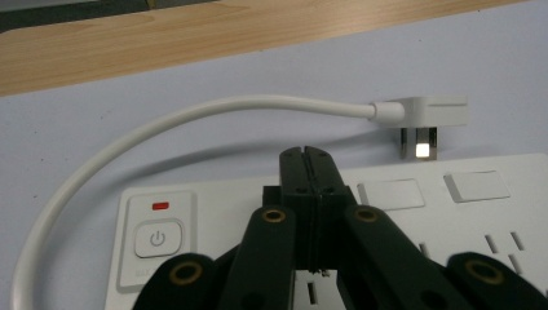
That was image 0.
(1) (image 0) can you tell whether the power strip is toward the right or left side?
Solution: right
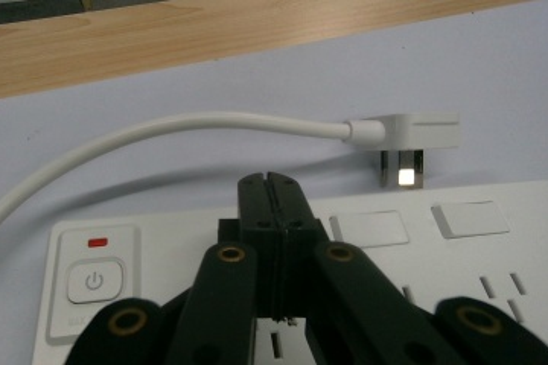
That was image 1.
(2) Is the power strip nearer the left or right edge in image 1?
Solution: right
